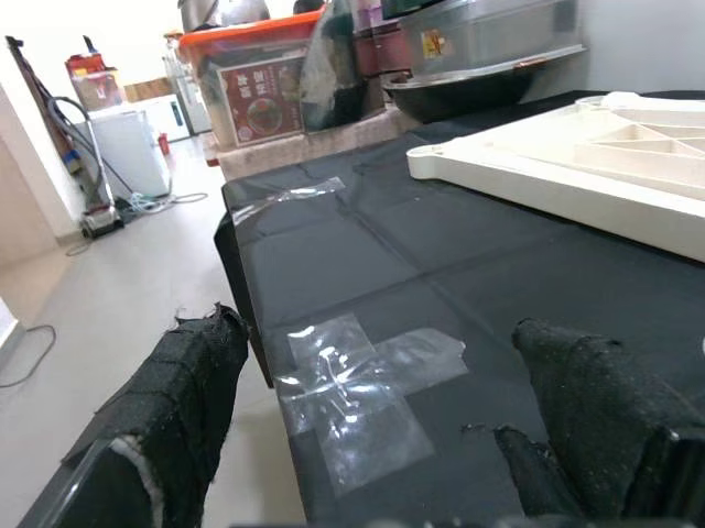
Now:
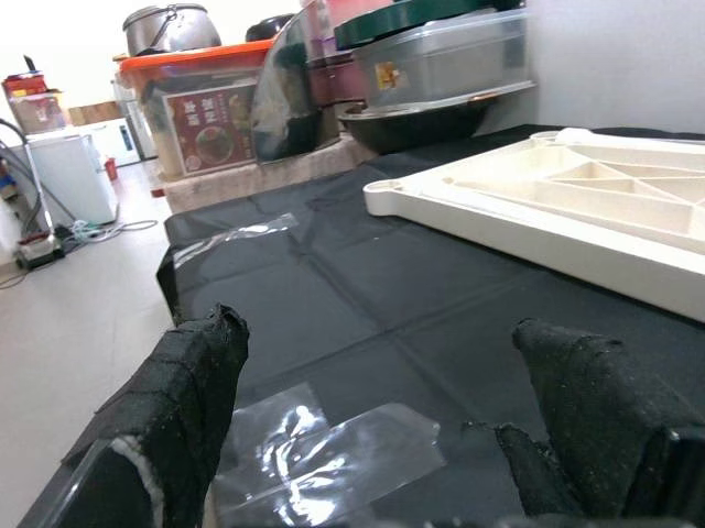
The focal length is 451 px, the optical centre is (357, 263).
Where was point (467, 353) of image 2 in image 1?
[495, 291]
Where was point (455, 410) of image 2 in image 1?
[481, 334]
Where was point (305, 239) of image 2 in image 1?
[352, 199]
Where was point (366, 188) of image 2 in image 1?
[409, 153]
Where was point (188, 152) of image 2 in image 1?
[241, 123]
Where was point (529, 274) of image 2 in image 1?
[560, 228]
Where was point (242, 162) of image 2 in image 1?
[291, 132]
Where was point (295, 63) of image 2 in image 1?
[342, 34]
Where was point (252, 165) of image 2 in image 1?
[300, 135]
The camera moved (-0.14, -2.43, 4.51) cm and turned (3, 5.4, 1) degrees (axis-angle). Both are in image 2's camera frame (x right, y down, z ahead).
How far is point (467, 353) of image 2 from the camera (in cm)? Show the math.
Match in image 1: (495, 291)
Lens distortion: small
Without the rotation = (495, 291) rotated by (-3, -5.4, -1) degrees = (451, 312)
Parallax in y = 312 - 353 = -41 px
Pixels from centre = 312 - 263 = 49 px
Depth = (focal length * move down - pixels from centre * move ahead) / parallax = (451 * (-2.43) - 49 * 4.51) / (-41) = (-1095.93 - 220.99) / (-41) = -1316.92 / (-41) = 32.1 cm
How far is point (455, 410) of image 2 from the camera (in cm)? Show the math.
Match in image 1: (481, 334)
Lens distortion: small
Without the rotation = (481, 334) rotated by (-3, -5.4, -1) degrees = (439, 355)
Parallax in y = 355 - 410 = -55 px
Pixels from centre = 355 - 263 = 92 px
Depth = (focal length * move down - pixels from centre * move ahead) / parallax = (451 * (-2.43) - 92 * 4.51) / (-55) = (-1095.93 - 414.92) / (-55) = -1510.85 / (-55) = 27.5 cm
